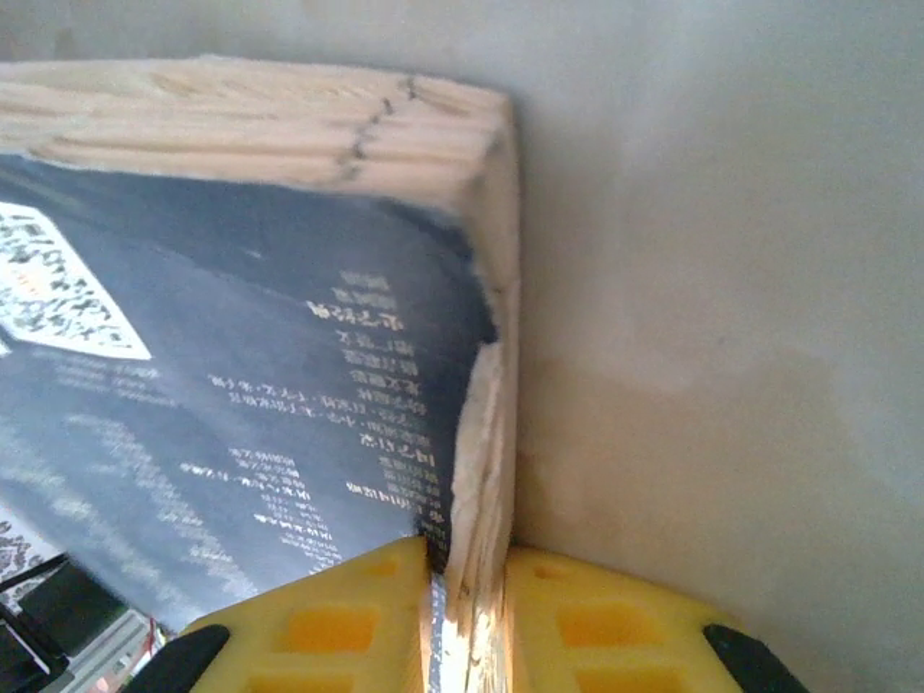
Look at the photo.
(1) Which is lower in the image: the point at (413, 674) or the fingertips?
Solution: the point at (413, 674)
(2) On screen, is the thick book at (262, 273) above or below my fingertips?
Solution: above
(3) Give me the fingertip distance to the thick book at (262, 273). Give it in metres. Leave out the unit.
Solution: 0.058
